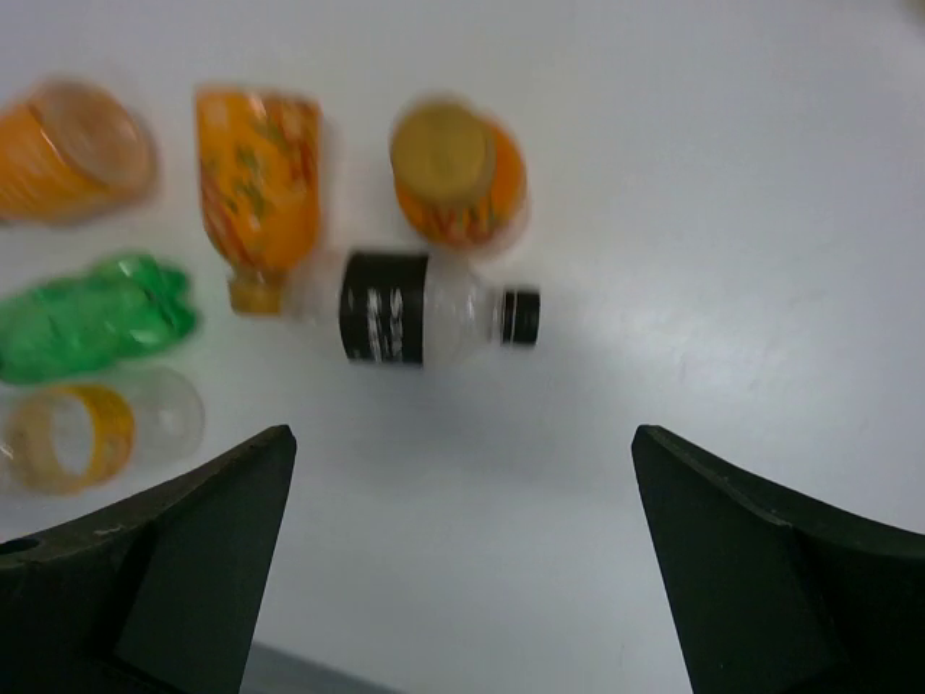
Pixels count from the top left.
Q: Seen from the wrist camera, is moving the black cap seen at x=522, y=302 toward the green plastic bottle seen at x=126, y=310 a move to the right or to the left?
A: Left.
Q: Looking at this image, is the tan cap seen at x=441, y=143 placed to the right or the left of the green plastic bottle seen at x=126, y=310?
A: Right.
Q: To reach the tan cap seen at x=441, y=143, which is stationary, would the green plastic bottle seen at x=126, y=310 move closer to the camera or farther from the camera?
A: Closer.
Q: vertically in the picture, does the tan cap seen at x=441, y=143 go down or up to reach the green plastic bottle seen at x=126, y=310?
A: Down.
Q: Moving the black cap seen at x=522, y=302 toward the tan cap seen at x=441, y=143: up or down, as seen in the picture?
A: Up.
